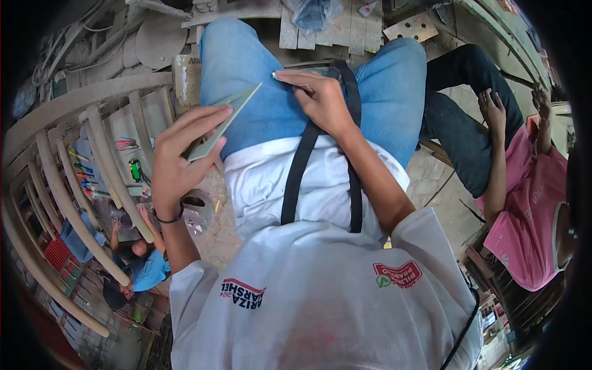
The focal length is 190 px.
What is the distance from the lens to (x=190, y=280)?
0.256 m

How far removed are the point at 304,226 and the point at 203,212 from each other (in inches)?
35.68

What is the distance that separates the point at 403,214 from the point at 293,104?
258mm

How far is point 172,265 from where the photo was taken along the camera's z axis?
25.9cm

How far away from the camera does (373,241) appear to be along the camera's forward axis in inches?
11.66

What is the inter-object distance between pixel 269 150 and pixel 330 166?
0.096m

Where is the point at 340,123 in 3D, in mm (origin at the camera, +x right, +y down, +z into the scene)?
(68, -94, 253)

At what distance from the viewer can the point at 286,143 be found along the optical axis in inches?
11.58

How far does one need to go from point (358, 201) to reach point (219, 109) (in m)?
0.242

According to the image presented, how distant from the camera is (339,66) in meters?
0.339

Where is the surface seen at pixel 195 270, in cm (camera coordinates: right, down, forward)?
(-16.1, 13.4, 26.5)

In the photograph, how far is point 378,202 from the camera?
0.288 meters

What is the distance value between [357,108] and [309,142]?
0.110m

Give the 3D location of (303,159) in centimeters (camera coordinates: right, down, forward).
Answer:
(1.8, -4.6, 28.5)

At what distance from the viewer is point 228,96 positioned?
253 mm

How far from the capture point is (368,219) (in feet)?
0.976

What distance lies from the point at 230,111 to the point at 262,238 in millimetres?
174

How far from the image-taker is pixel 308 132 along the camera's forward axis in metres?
0.296
